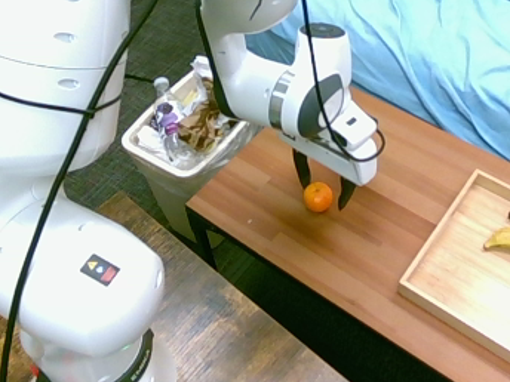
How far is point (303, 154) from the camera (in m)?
1.068
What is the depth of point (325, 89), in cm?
83.1
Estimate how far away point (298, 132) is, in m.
0.844
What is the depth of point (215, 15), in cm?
70.8
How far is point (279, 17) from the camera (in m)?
0.643
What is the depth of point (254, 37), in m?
0.683
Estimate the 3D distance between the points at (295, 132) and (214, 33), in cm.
19.3
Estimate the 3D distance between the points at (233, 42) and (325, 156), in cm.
35.0
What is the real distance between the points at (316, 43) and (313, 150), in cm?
23.4
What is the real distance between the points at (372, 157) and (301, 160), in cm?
16.4
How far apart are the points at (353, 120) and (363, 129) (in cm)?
2.2
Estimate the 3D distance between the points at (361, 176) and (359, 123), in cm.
9.0
